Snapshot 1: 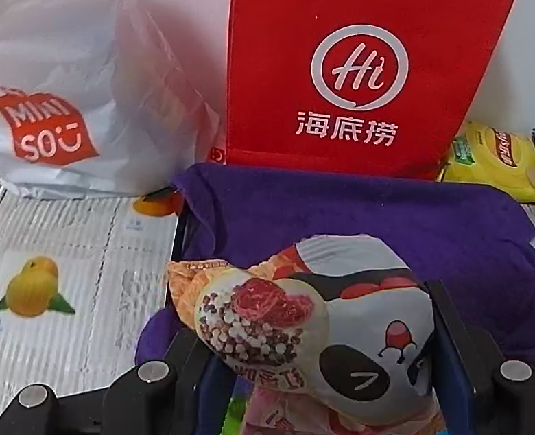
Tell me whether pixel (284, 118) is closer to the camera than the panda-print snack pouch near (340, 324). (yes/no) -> no
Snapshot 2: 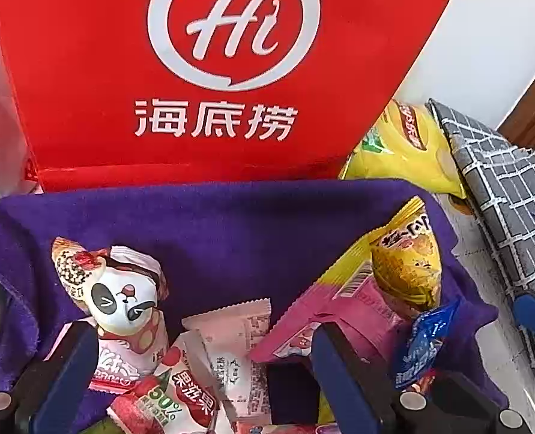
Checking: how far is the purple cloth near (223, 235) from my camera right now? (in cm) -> Estimated at 26.1 centimetres.
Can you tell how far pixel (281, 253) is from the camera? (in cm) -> Its depth is about 26.9 centimetres.
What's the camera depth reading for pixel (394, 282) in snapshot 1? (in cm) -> Roughly 9.4 centimetres.
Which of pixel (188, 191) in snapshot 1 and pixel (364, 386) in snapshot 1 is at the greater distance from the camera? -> Pixel (188, 191) in snapshot 1 lies farther out.
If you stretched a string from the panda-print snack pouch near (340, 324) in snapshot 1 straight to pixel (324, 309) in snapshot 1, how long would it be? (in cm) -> Somewhere around 0.5 centimetres.
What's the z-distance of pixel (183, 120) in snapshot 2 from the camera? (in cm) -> About 20.1 centimetres.
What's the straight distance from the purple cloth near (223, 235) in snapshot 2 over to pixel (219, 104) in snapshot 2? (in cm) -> It's about 9.9 centimetres.
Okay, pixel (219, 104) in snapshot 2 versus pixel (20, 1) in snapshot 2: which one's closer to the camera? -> Pretty sure it's pixel (20, 1) in snapshot 2.
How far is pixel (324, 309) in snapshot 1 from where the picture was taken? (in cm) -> It's roughly 8.5 centimetres from the lens.
